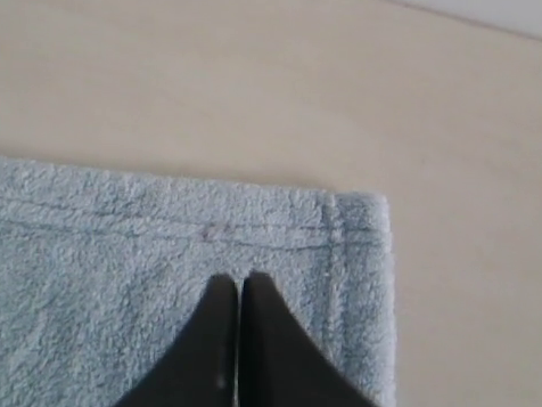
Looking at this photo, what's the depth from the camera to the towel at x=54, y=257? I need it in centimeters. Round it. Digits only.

18

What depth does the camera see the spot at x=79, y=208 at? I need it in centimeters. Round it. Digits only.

19

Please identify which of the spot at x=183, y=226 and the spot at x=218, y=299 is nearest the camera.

spot at x=218, y=299

